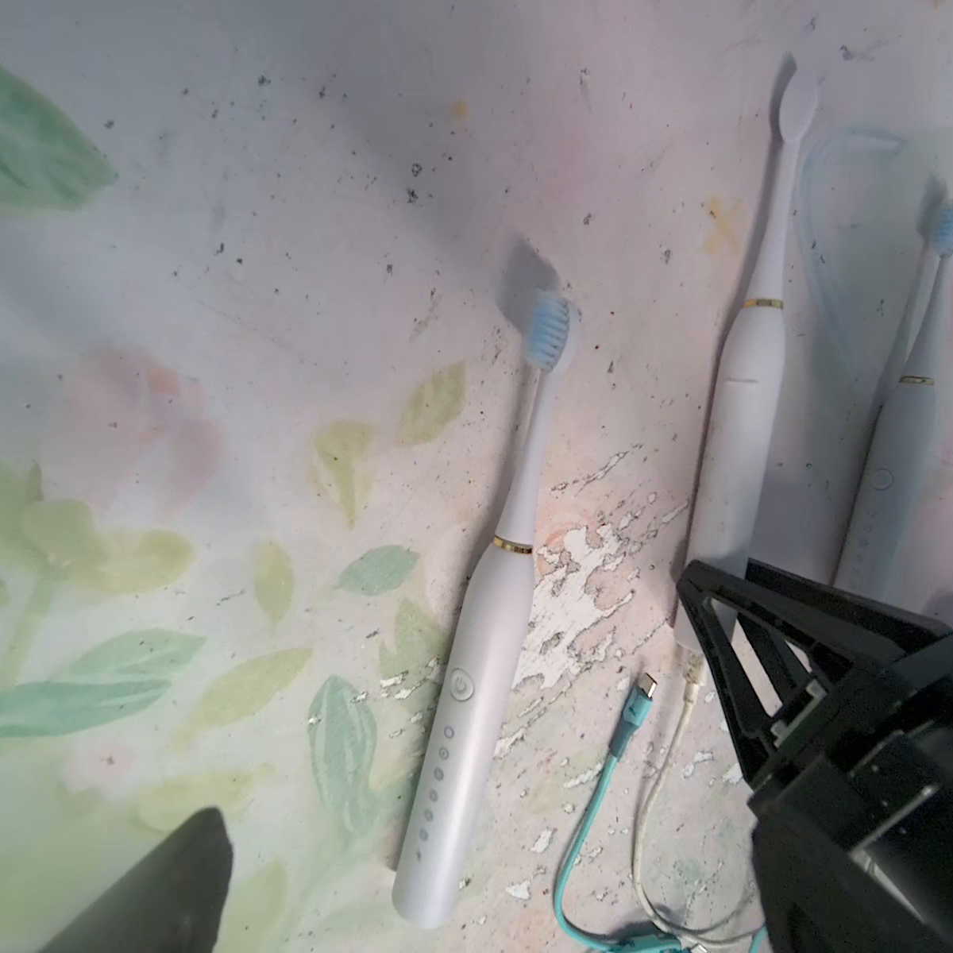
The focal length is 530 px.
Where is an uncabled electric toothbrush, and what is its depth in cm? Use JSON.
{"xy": [499, 593], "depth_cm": 17.8}
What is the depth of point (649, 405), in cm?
21.1
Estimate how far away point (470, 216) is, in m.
0.16
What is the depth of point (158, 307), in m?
0.13
